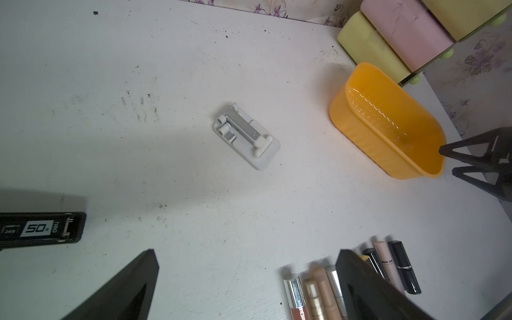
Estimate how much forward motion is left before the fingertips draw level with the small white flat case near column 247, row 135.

Looks like 0.213m.

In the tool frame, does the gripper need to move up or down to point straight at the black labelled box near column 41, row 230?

Go down.

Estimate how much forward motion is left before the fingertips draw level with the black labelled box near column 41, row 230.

Looks like 0.064m.

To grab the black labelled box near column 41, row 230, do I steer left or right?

left

